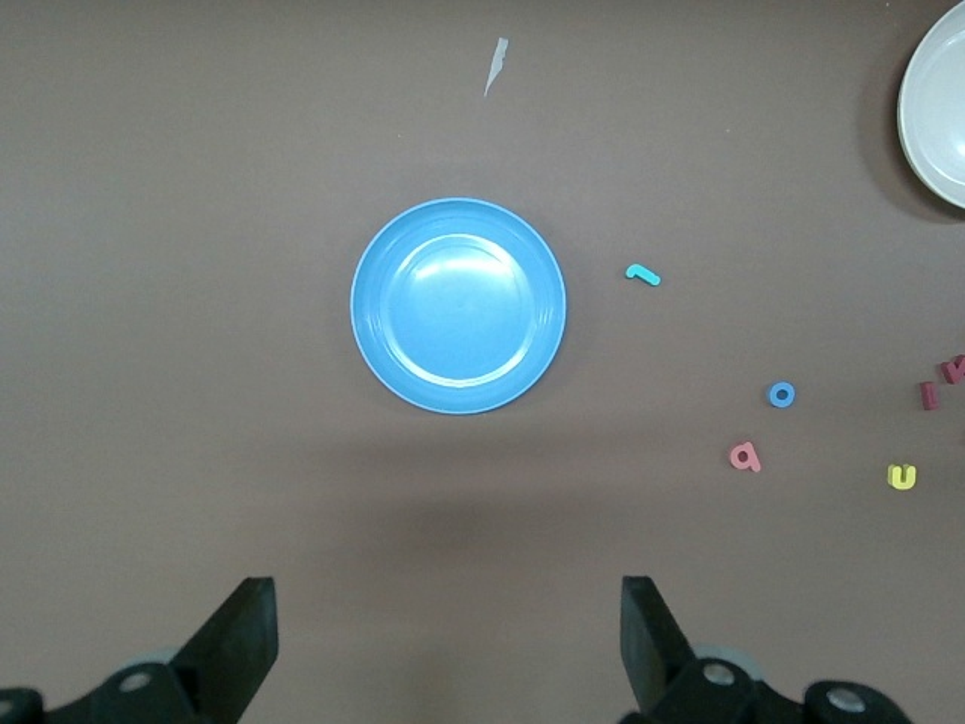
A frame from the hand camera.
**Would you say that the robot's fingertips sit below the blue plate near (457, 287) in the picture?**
Yes.

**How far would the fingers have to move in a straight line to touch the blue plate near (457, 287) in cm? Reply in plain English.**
Around 41.1 centimeters to the blue plate.

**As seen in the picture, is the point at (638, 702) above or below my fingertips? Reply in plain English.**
In the picture, the point at (638, 702) is below the fingertips.

